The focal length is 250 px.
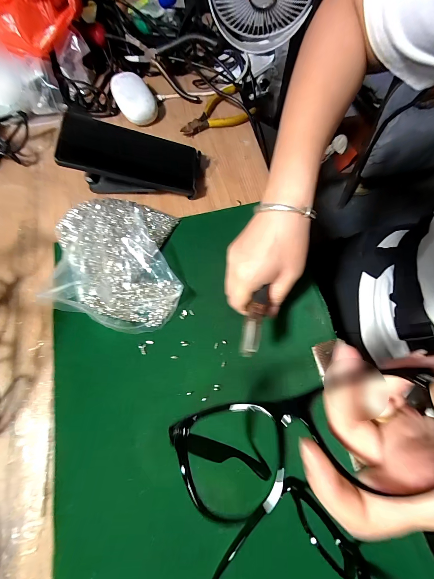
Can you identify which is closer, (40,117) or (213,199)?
(213,199)

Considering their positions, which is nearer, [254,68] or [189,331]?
[189,331]

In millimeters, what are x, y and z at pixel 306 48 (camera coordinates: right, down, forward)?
(83, -224, 232)

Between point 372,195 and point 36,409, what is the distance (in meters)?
1.503

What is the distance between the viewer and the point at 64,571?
0.220 meters

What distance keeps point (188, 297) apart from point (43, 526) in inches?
10.10

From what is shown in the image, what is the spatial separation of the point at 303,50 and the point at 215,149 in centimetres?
16.3

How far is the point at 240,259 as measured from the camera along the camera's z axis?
0.222 meters

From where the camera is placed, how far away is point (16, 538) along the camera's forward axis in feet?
0.757

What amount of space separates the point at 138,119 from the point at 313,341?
40.3cm

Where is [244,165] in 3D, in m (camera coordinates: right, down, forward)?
(0.040, -0.180, 0.363)

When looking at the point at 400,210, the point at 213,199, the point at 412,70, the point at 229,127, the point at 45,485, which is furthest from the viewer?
the point at 400,210

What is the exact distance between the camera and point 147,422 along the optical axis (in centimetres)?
26.1

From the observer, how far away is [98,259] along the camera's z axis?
297 millimetres

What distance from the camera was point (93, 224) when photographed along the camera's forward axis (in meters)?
0.299

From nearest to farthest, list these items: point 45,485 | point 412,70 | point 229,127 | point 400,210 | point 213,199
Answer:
point 412,70, point 45,485, point 213,199, point 229,127, point 400,210

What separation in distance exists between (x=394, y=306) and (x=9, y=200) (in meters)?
0.539

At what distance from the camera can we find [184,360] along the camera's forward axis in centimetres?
27.8

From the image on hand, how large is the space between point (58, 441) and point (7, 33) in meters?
0.544

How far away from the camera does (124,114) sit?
0.386 metres

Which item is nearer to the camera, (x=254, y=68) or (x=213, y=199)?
(x=213, y=199)

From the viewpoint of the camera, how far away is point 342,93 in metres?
0.217

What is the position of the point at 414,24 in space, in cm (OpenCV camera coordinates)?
(14.0, -18.8, 17.7)
